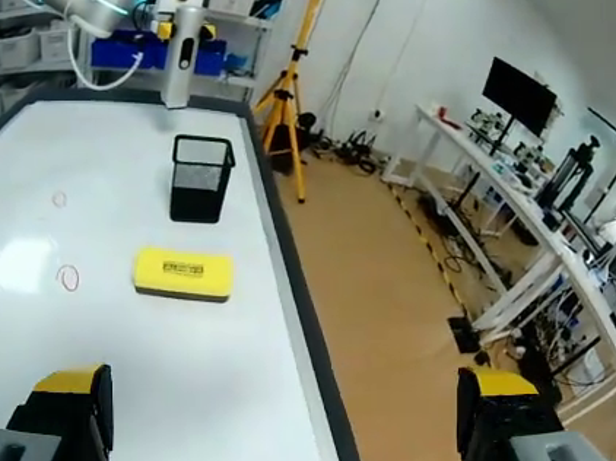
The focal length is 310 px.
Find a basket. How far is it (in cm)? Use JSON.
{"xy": [208, 165], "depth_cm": 36.2}
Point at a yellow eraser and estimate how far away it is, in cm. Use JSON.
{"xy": [165, 273], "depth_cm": 31.3}
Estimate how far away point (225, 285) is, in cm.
32.8
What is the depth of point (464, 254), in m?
2.170
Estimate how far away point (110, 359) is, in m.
0.248
